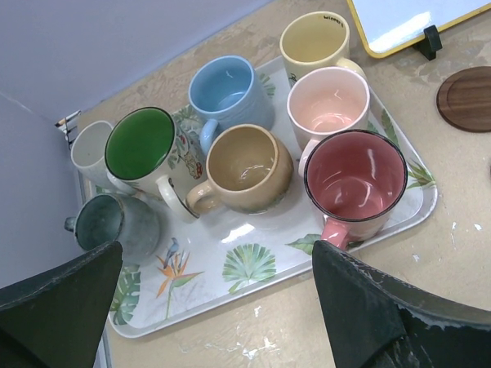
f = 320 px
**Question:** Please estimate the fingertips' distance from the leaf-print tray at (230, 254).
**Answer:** 10.8 inches.

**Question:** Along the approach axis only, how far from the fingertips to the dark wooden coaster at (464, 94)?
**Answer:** 10.5 inches.

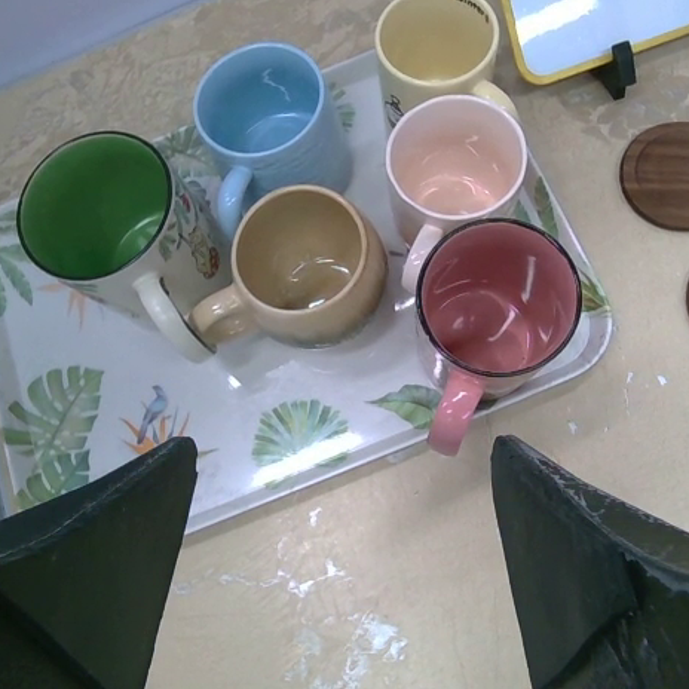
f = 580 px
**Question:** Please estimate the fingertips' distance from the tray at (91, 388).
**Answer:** 14.2 inches.

